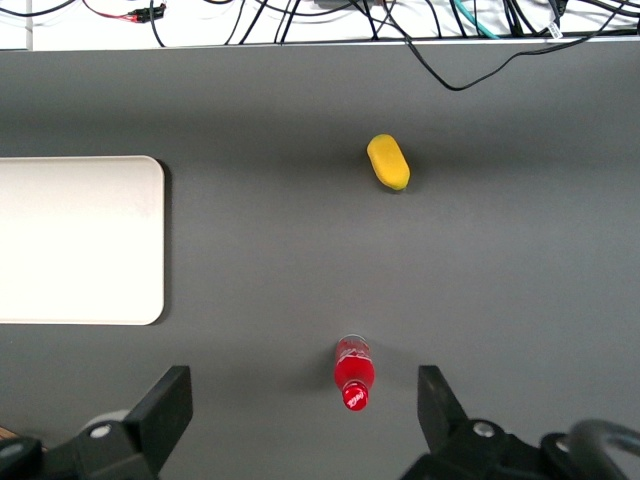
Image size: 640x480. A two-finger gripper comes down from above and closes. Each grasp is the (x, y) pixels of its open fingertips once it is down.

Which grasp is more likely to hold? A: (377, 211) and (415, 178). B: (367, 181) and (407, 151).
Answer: B

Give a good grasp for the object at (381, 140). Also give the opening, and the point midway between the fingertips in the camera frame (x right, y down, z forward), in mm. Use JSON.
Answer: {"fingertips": [[368, 175], [405, 156]], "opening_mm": 63, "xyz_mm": [94, -113, 584]}

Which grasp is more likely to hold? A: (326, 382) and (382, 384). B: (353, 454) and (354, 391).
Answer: A

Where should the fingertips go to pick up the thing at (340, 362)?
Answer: [[331, 385], [375, 380]]

